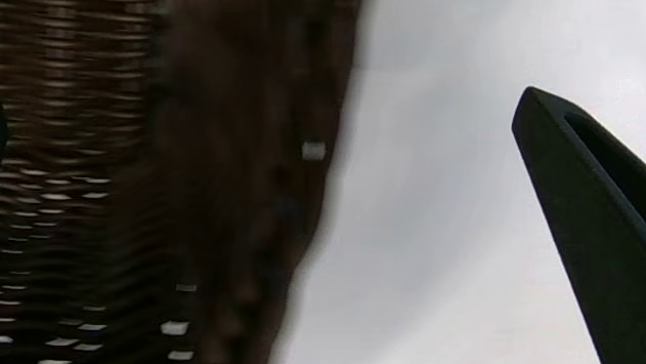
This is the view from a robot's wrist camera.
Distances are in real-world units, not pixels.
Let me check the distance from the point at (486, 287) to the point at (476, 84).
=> About 7.7 cm
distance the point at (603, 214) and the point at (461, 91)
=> About 13.7 cm
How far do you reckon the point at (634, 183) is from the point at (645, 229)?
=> About 1.4 cm
